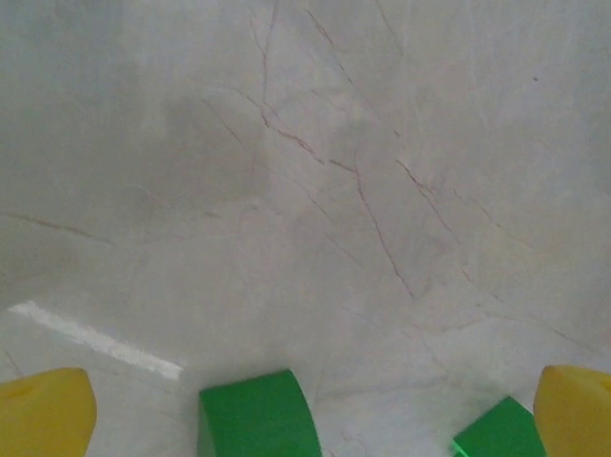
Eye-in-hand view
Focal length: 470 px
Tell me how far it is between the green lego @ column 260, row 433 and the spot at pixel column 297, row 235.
2.4 in
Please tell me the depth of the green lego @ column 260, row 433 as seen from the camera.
5.5 in
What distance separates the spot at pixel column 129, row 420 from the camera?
5.4 in
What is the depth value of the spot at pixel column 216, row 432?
5.3 in
